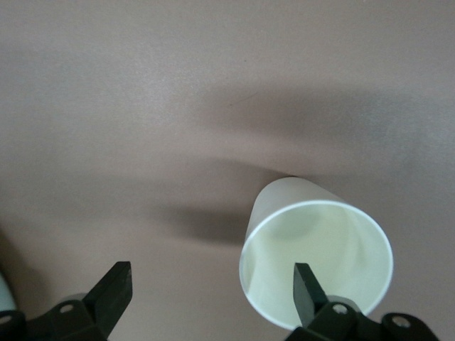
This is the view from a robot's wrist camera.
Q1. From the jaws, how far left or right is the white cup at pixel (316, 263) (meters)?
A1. 0.072 m right

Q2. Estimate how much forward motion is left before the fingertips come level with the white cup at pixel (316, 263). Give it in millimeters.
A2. 30 mm

